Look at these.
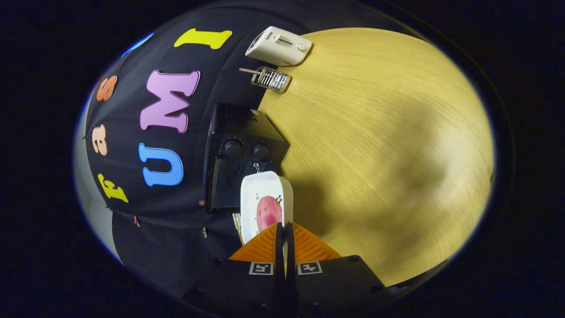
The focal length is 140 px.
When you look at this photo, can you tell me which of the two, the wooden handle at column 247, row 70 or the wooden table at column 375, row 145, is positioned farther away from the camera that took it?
The wooden handle
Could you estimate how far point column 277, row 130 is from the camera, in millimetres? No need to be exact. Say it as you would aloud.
Four hundred seventeen millimetres
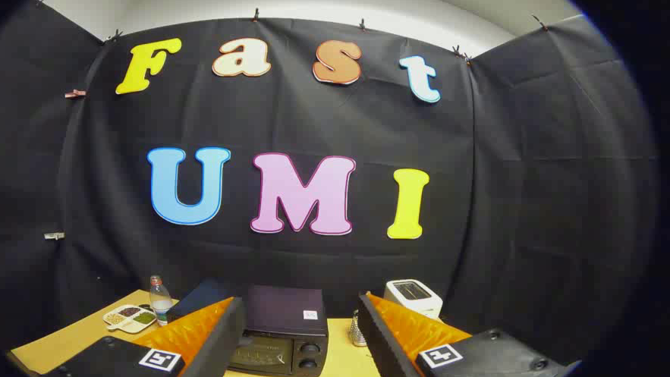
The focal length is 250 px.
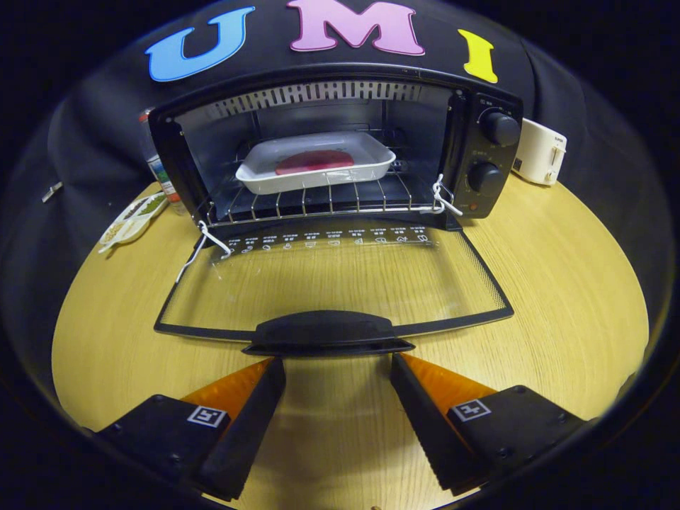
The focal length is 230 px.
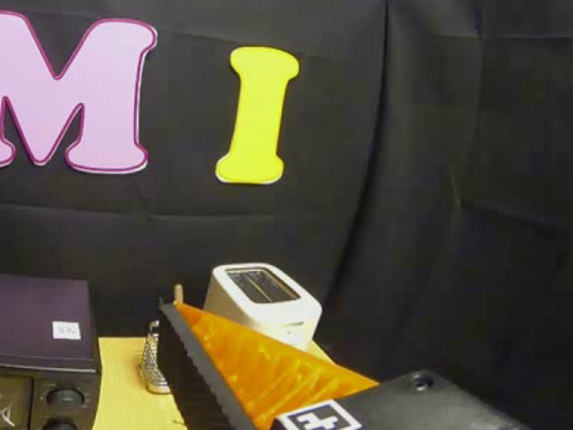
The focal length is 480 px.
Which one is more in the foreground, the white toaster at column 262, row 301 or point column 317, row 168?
The white toaster at column 262, row 301
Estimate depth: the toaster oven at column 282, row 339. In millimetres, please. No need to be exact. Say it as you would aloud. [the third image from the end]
Three hundred seventy-six millimetres
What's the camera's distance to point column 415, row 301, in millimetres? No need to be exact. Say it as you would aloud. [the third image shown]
One hundred eighty-three millimetres
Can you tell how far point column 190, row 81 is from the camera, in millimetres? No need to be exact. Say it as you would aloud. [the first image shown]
Four hundred fifty-five millimetres
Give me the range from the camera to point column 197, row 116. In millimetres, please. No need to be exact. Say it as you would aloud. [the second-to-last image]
One hundred forty-nine millimetres
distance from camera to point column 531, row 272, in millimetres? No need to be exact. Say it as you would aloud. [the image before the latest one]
One hundred ninety-one millimetres
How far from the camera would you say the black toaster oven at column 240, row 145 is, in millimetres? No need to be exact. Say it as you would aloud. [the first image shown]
Two hundred eighty millimetres
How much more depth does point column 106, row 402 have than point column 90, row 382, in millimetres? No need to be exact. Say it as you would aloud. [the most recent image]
One hundred ninety-two millimetres
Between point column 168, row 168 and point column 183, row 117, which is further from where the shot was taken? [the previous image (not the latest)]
Point column 168, row 168
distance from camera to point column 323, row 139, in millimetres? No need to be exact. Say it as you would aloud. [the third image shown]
Two hundred seventy-five millimetres
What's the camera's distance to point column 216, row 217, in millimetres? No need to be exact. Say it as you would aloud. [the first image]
One thousand twenty-one millimetres
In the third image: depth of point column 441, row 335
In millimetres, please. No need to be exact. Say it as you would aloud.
One hundred fifty-nine millimetres
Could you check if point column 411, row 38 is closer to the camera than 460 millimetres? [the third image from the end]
No
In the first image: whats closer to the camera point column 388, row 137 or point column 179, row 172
Point column 388, row 137
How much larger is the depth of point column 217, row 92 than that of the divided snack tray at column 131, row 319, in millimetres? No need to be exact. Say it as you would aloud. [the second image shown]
Three hundred fifty-three millimetres
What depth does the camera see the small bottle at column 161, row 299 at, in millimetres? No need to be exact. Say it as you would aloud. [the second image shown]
Four hundred fifty-six millimetres
